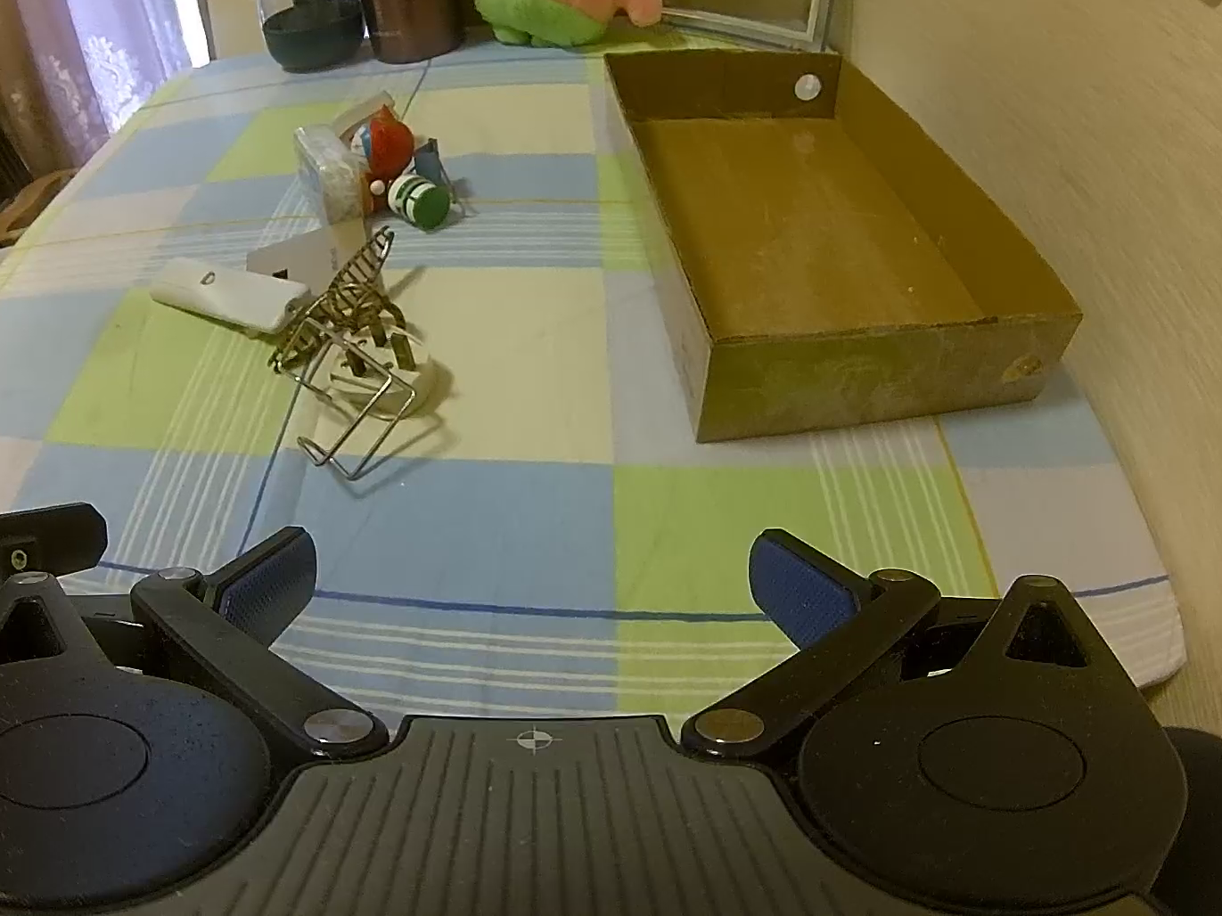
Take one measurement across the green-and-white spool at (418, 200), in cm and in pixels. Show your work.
Actual span ≈ 4.3 cm
Endpoints: (390, 187), (447, 215)
Apparent span = √((447 − 390)² + (215 − 187)²) = 64 px
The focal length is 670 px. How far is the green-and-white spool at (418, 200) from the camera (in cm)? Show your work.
Distance = focal length × actual span ÷ apparent span = 670 × 4.3 ÷ 64 = 45.0 cm
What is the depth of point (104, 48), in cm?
145.2
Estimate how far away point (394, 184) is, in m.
0.439
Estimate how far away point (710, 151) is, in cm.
48.7
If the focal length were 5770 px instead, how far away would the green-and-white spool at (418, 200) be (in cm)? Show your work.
Distance = focal length × actual span ÷ apparent span = 5770 × 4.3 ÷ 64 = 387.7 cm
